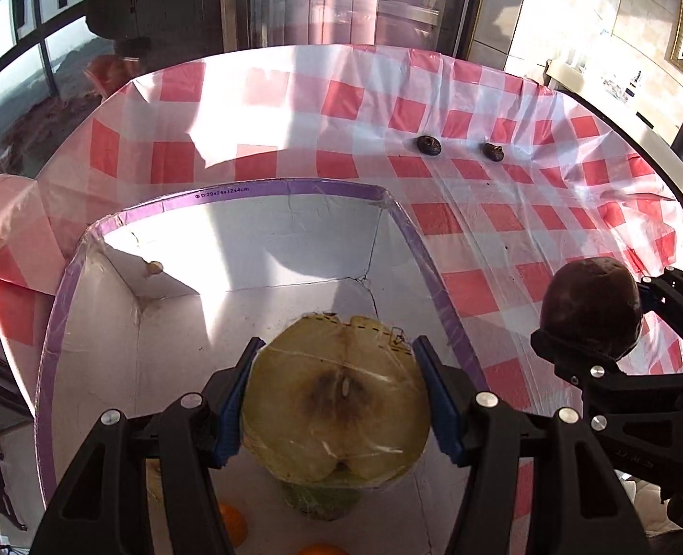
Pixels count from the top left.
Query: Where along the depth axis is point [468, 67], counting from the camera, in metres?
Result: 0.359 m
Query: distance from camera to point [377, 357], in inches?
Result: 3.8 in
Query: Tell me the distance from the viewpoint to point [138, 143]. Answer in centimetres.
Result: 26.9 cm
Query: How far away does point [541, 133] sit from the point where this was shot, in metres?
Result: 0.454 m
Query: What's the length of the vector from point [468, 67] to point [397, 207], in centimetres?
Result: 37.8 cm
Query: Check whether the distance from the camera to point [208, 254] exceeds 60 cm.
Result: Nope
